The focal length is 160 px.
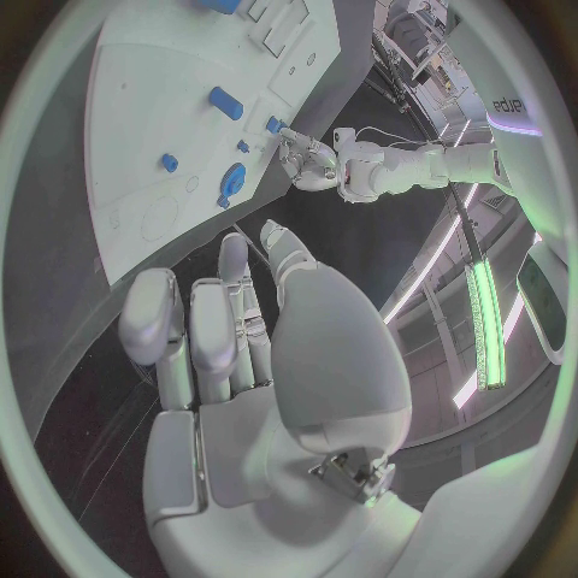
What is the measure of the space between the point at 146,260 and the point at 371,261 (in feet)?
4.14

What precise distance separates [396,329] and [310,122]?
117.18 inches

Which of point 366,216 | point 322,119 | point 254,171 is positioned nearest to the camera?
point 254,171

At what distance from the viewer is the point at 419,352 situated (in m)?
2.05

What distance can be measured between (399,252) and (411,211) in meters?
0.27

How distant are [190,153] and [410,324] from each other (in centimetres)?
324.3

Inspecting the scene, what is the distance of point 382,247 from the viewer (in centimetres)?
106.1

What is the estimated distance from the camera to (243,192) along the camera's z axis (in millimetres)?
382

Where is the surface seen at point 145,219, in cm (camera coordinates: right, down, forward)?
(-17.4, -6.9, 15.2)

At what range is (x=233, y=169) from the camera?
0.844 ft

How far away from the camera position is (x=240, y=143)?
0.738 ft

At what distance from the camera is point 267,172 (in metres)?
0.42

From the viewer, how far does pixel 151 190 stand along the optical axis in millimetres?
136

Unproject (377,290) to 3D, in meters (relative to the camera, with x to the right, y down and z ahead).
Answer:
(0.738, 0.011, 1.161)

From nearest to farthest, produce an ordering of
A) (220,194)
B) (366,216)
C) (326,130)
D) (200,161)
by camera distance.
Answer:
1. (200,161)
2. (220,194)
3. (326,130)
4. (366,216)

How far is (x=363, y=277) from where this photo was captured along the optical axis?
1149 mm

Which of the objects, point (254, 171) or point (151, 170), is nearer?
point (151, 170)

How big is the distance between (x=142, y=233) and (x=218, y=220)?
0.22m

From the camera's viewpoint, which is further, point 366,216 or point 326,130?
point 366,216

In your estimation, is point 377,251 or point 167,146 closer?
point 167,146

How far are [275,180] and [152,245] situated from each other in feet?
1.47

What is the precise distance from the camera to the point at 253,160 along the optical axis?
308mm

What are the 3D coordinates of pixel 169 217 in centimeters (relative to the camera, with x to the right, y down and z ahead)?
(-16.9, -8.5, 19.5)
